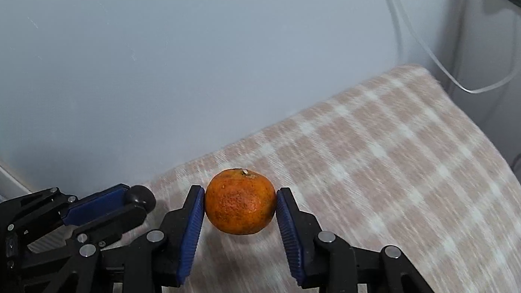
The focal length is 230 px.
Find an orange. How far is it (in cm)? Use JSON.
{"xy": [240, 199], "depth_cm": 10.5}
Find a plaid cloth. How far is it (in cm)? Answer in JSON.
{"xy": [385, 161], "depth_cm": 14.7}
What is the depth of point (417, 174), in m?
0.13
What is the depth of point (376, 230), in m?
0.12
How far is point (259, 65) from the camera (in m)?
0.16
